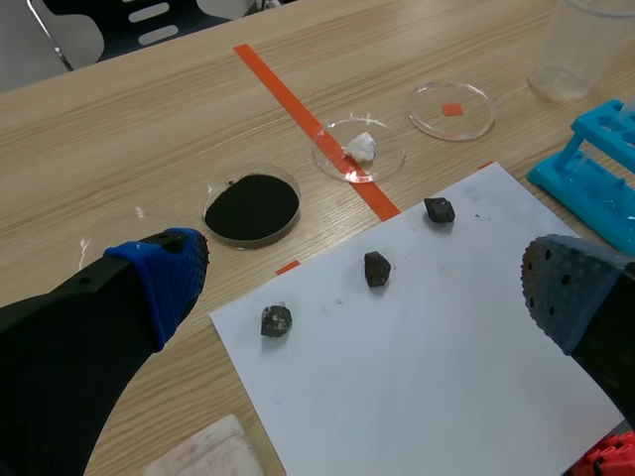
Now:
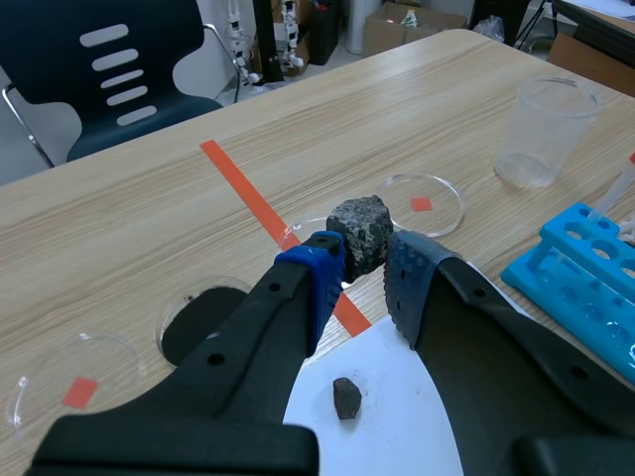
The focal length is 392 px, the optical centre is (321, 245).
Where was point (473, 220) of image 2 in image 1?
[503, 127]
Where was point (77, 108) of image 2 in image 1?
[99, 23]
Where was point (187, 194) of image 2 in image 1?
[222, 93]
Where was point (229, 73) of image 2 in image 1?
[250, 2]
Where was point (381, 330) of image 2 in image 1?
[410, 217]
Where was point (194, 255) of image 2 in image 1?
[232, 147]
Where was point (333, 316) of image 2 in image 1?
[365, 204]
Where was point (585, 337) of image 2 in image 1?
[603, 230]
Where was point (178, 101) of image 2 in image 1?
[199, 21]
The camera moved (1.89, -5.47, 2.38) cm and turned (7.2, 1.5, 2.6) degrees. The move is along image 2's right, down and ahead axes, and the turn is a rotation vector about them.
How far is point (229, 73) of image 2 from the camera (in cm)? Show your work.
In image 1: (250, 2)
Lens distortion: small
Corrected for the turn = (250, 2) rotated by (-7.2, -1.5, -2.6) degrees = (235, 68)
Parallax in x = 235 − 229 = 6 px, too small to triangulate
Estimated depth ≈ 188.4 cm
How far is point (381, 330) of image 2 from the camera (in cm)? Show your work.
In image 1: (410, 217)
Lens distortion: small
Corrected for the turn = (410, 217) rotated by (-7.2, -1.5, -2.6) degrees = (399, 263)
Parallax in y = 263 − 330 = -67 px
Pixels from centre = 263 − 245 = 18 px
Depth = (focal length × move down − pixels from centre × move ahead) ÷ parallax = (392 × (-5.47) − 18 × 2.38) ÷ (-67) = (-2144.24 − 42.84) ÷ (-67) = -2187.08 ÷ (-67) = 32.6 cm
